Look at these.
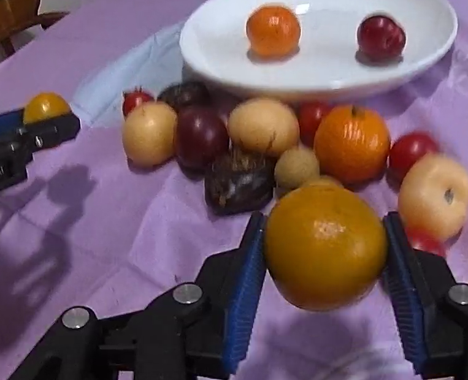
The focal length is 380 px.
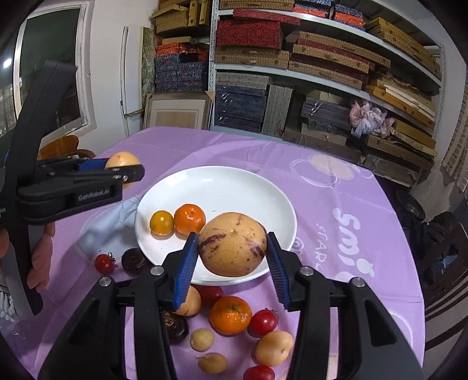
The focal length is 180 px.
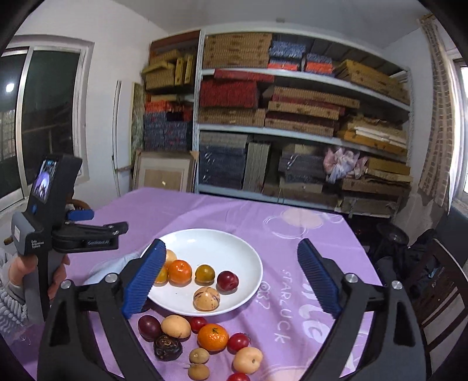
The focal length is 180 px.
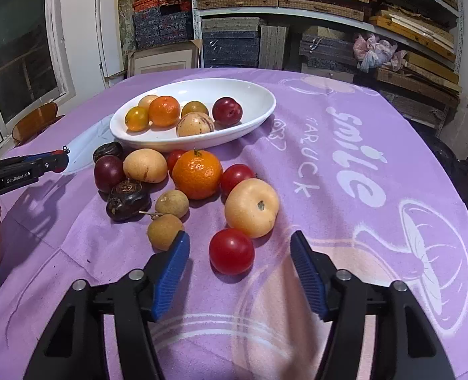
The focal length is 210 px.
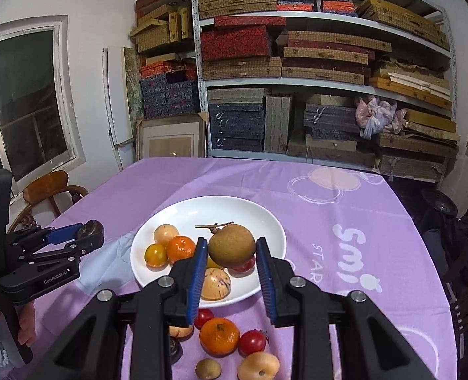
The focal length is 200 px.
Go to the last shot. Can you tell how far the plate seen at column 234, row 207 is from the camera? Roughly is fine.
Close to 0.42 m.

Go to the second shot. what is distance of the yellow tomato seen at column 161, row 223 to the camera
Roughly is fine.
About 0.25 m.

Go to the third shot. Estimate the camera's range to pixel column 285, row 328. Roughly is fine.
0.23 m.

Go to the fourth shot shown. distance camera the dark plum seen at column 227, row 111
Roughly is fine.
That's 0.25 m.

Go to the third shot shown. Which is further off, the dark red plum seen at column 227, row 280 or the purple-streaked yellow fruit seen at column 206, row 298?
I'd go with the dark red plum.

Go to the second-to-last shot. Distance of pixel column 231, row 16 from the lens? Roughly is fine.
It's roughly 1.01 m from the lens.

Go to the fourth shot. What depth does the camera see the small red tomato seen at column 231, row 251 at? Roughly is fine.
Estimated at 0.12 m.

